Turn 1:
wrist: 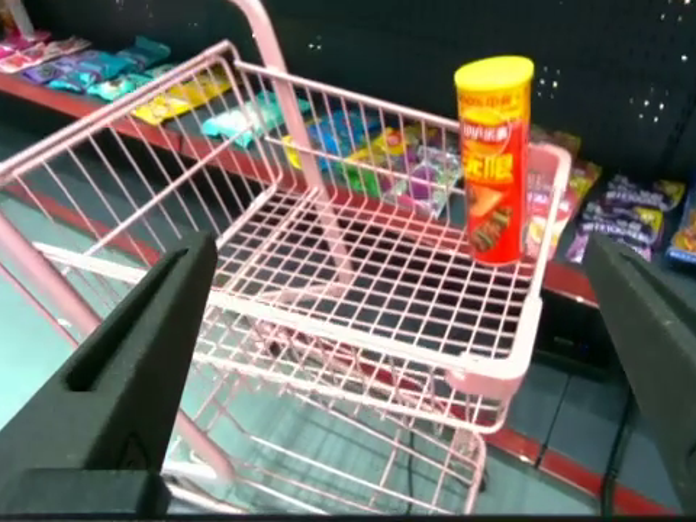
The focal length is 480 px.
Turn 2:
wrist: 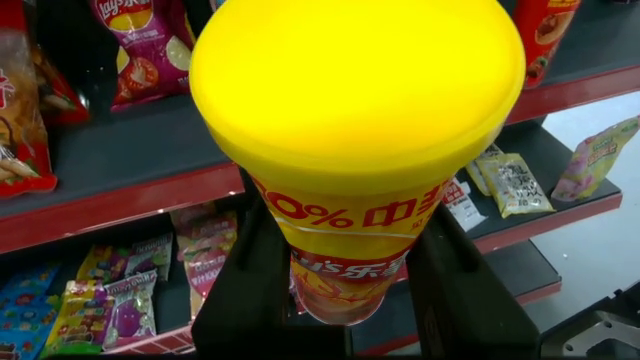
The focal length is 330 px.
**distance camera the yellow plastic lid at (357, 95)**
Roughly 52 millimeters.

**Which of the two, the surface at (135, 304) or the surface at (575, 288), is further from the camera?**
It's the surface at (575, 288).

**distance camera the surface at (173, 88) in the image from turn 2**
I'd say 484 millimeters.

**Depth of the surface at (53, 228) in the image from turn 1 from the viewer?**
Looks like 1619 millimeters.

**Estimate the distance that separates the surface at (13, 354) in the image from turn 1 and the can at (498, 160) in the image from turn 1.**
Roughly 1406 millimeters in a straight line.

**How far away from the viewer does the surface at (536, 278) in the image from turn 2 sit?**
1094 millimeters from the camera.

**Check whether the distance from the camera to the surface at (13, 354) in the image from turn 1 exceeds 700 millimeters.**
Yep.

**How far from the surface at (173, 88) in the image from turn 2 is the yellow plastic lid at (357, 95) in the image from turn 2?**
Around 502 millimeters.

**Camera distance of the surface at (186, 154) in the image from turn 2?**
I'd estimate 398 millimeters.

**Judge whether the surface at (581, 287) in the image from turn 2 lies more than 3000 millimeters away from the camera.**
Nope.

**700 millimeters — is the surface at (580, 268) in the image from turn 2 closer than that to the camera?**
Nope.

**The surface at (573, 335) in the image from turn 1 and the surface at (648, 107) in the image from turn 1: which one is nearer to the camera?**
The surface at (648, 107) in the image from turn 1.

